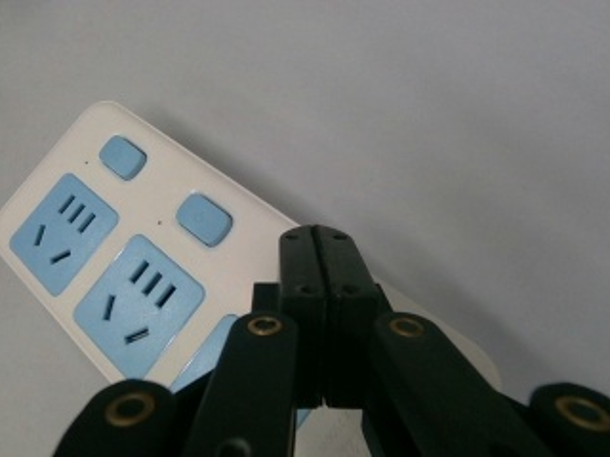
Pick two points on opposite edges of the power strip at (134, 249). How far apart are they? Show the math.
Physical size ≈ 6.8 cm
Edge pixels: (70, 336), (201, 161)
Size in the image = √((201 − 70)² + (336 − 161)²) = 219 px
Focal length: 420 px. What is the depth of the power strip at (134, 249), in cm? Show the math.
Distance = focal length × physical size ÷ size in the image = 420 × 6.8 ÷ 219 = 13.0 cm
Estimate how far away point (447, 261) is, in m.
0.131
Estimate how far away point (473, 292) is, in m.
0.126
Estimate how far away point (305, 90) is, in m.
0.166
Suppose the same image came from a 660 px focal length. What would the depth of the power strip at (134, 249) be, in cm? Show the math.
Distance = focal length × physical size ÷ size in the image = 660 × 6.8 ÷ 219 = 20.5 cm
